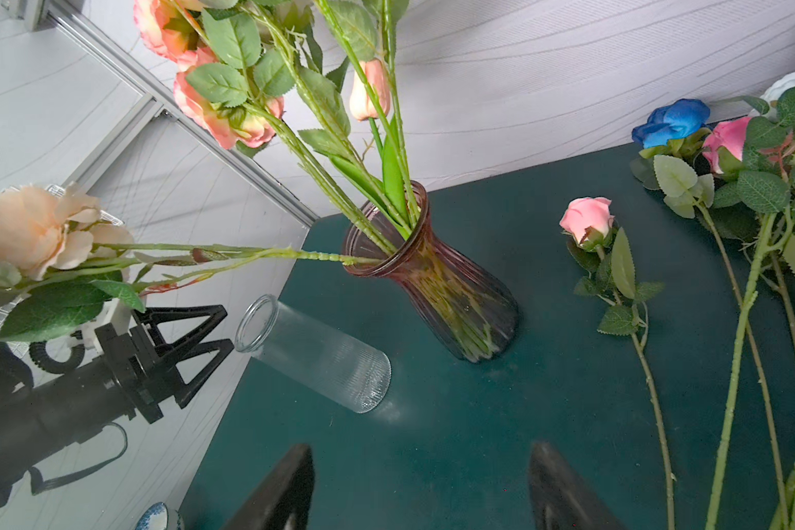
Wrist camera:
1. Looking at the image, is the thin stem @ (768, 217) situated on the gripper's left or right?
right
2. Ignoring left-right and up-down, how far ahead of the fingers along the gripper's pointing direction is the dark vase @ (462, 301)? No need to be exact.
25 cm
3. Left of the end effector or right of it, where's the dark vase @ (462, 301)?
right
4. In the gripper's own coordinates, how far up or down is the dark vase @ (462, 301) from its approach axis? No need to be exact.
11 cm down
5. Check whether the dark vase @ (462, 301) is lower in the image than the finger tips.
no
